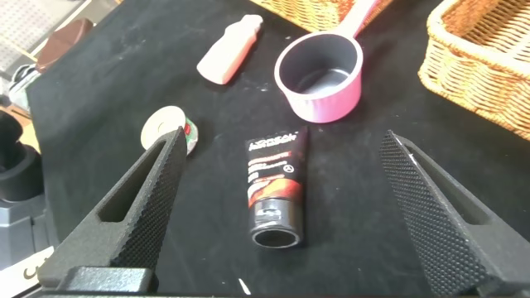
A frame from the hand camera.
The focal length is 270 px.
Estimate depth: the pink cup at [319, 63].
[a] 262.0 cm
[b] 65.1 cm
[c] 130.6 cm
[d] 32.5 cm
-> [d]
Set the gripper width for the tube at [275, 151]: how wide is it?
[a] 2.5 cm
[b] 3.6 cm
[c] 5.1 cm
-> [c]
